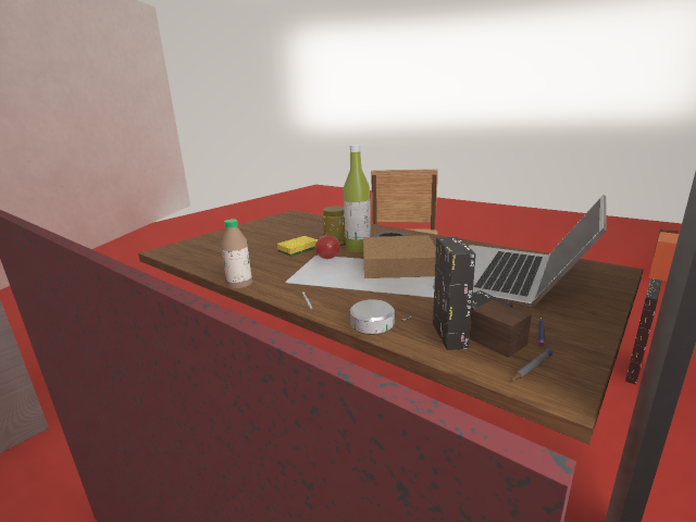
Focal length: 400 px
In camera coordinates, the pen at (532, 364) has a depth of 63.1 cm.
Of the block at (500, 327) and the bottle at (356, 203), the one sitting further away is the bottle.
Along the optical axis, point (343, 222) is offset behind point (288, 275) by 18.6 cm.
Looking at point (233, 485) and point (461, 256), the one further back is point (461, 256).
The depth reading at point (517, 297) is 84.5 cm.
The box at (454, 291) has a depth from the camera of 65.6 cm.
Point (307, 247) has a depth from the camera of 121.1 cm.
